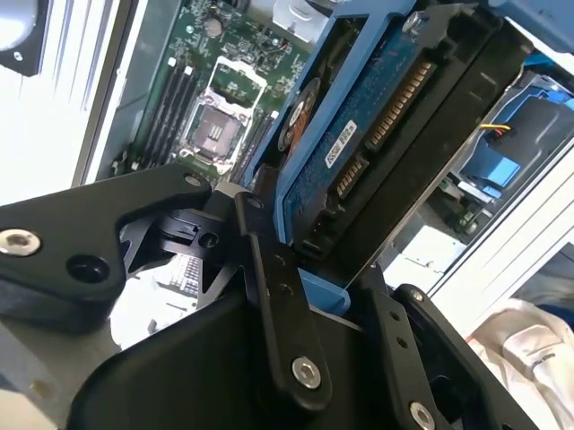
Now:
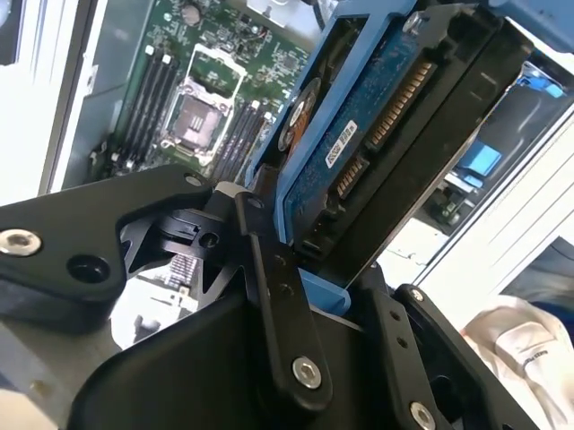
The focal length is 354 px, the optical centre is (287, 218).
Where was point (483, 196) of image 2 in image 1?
[501, 206]
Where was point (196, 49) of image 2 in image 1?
[219, 61]
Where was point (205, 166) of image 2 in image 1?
[223, 174]
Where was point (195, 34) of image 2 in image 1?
[216, 46]
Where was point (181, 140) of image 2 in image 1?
[200, 149]
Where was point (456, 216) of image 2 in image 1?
[474, 225]
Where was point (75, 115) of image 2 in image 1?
[107, 127]
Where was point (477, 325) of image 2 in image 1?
[485, 328]
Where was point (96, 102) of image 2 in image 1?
[123, 114]
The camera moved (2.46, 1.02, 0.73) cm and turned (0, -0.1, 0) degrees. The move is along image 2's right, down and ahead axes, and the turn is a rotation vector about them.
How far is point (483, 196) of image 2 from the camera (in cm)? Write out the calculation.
Match in image 1: (501, 206)
Lens distortion: small
Without the rotation = (501, 206) rotated by (0, 0.1, 0) degrees = (502, 206)
Shift in x = 502 - 483 = 19 px
Pixels from centre = 502 - 287 = 215 px
Depth = (focal length · move right - pixels from centre · move ahead) / shift = (354 · 2.46 - 215 · 0.73) / 19 = (870.84 - 156.95) / 19 = 713.89 / 19 = 37.6 cm
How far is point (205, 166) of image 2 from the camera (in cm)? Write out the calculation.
Match in image 1: (223, 174)
Lens distortion: small
Without the rotation = (223, 174) rotated by (0, 0.1, 0) degrees = (224, 174)
Shift in x = 224 - 205 = 19 px
Pixels from centre = 224 - 287 = -63 px
Depth = (focal length · move right - pixels from centre · move ahead) / shift = (354 · 2.46 - (-63) · 0.73) / 19 = (870.84 - (-45.99)) / 19 = 916.83 / 19 = 48.3 cm
